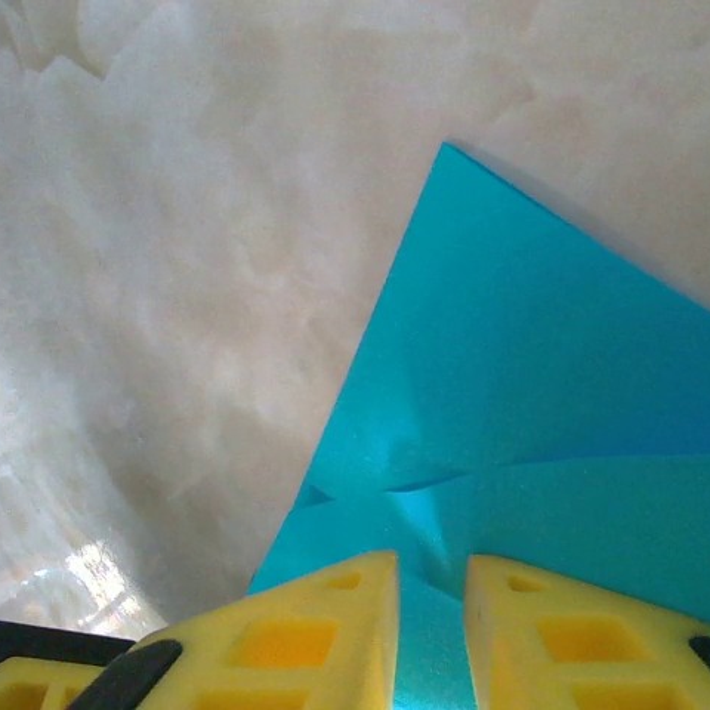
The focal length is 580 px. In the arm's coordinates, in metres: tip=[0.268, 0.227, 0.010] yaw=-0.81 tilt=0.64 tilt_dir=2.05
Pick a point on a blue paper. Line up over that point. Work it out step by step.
Blue paper: pixel (546, 410)
Where the gripper would land: (446, 581)
Offset right in the image: about 0.016 m
Offset up in the image: about 0.033 m
Image right, in the arm's axes = (cos(yaw), sin(yaw)) = (cos(-0.81), sin(-0.81)) = (0.689, -0.724)
Image up, in the arm's axes = (-sin(yaw), cos(yaw)) = (0.724, 0.689)
Move = offset right * image right + offset up * image up = 0.016 * (0.689, -0.724) + 0.033 * (0.724, 0.689) = (0.035, 0.011) m
Target = tip + move = (0.268, 0.227) + (0.035, 0.011) = (0.303, 0.238) m
Length of the move = sqrt(0.035^2 + 0.011^2) = 0.037 m
Already lined up (within 0.02 m)? 0.037 >= 0.02, so no
